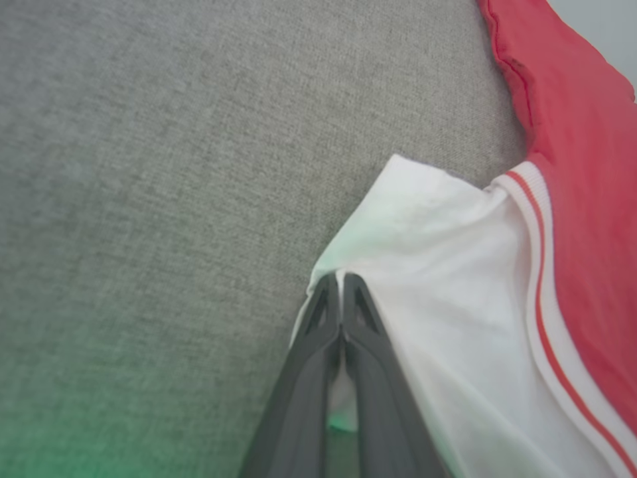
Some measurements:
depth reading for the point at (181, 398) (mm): 75
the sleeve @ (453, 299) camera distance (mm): 107
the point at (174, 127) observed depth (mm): 90
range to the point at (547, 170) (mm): 139
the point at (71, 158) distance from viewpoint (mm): 81
